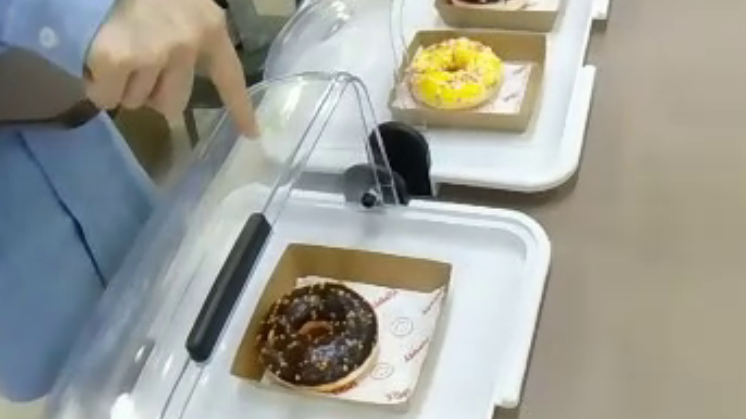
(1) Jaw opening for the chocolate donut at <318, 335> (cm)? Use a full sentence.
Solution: The estimated width of the chocolate donut at <318, 335> is 9.3 cm.
